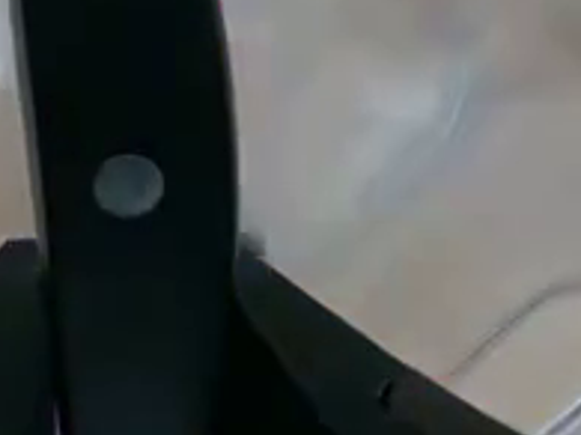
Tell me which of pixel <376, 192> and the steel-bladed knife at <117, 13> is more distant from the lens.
Pixel <376, 192> is more distant.
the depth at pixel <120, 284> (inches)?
I'd say 3.2 in.
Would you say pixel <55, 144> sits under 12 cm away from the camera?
yep
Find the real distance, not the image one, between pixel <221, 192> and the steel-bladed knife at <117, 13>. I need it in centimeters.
That's roughly 1.7 cm.
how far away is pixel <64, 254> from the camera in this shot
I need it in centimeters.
Maybe 7.9 cm.
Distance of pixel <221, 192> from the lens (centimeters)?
Close to 8.1 cm.
